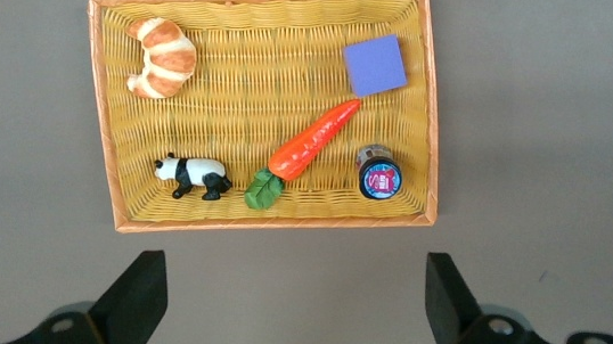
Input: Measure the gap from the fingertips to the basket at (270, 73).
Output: 42.8 centimeters
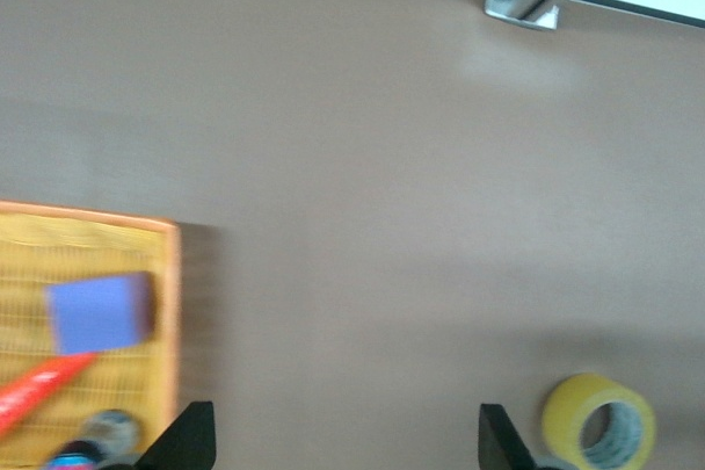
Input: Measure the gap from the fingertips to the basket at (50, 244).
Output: 39.9 centimeters
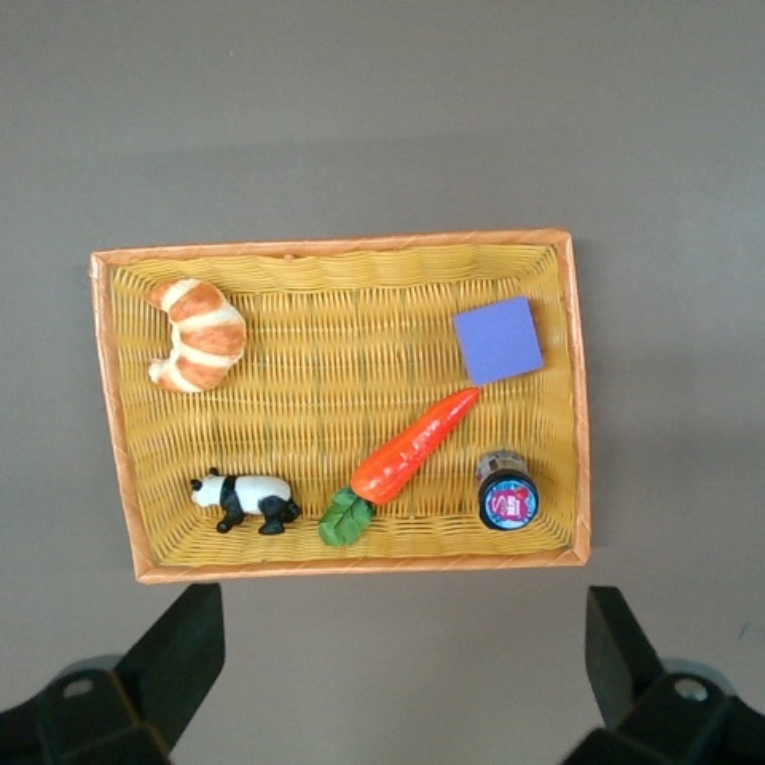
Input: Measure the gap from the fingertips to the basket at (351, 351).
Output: 42.1 centimeters
